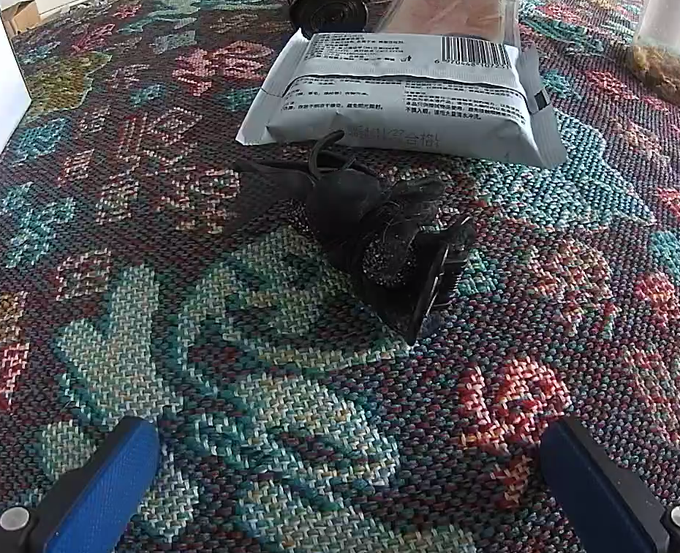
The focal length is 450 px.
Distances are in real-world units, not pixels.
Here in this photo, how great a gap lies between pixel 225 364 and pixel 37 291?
0.273ft

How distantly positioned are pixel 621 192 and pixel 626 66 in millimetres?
171

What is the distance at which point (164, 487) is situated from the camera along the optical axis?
0.100 m

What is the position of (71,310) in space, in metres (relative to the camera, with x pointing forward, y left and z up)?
(0.134, 0.092, -0.011)

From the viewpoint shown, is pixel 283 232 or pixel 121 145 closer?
pixel 283 232

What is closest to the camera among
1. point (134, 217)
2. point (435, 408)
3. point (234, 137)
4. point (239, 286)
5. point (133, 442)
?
point (133, 442)

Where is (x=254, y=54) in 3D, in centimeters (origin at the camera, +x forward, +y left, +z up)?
(24.6, 5.2, 13.4)

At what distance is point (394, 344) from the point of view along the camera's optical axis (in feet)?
0.415

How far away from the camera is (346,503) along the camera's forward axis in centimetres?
9.9

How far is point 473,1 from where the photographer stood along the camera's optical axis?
268 millimetres

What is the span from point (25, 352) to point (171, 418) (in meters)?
0.063

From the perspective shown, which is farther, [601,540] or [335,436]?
[335,436]

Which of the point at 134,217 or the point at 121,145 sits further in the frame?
the point at 121,145

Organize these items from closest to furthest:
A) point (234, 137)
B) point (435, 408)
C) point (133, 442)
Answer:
point (133, 442) → point (435, 408) → point (234, 137)

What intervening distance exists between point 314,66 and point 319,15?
7.6 cm

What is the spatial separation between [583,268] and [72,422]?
0.173 m

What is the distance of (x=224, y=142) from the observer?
0.617ft

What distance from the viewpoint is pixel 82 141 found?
0.648ft

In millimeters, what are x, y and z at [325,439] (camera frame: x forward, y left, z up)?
(109, 4, -41)

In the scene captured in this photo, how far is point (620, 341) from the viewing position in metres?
0.124

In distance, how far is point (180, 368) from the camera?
0.399ft

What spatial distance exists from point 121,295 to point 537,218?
0.493ft

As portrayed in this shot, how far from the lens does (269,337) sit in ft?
0.420
